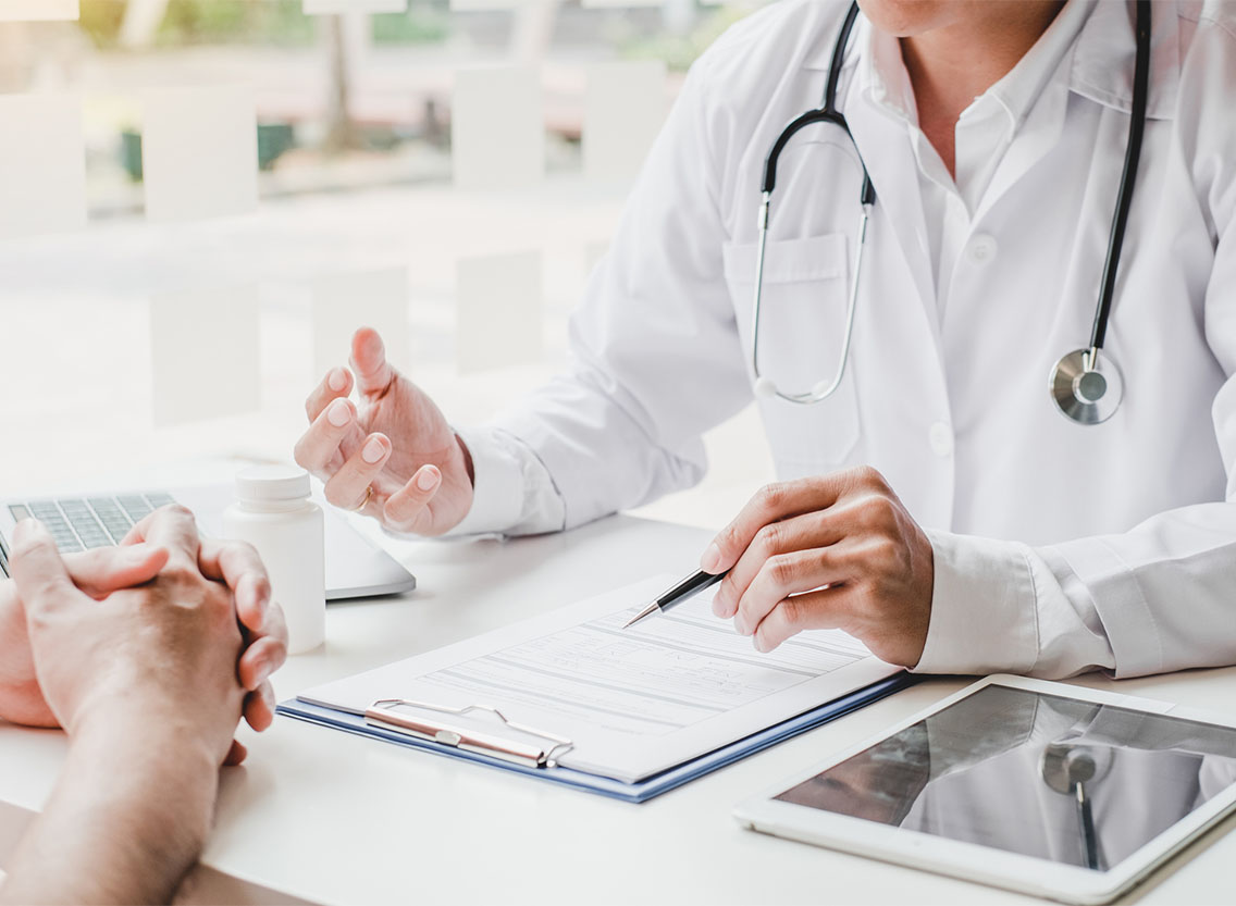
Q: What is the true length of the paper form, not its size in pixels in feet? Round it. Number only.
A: 1
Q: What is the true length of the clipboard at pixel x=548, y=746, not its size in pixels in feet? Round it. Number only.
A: 1
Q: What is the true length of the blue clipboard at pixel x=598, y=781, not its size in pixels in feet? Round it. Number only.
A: 1
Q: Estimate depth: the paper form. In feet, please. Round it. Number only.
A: 4
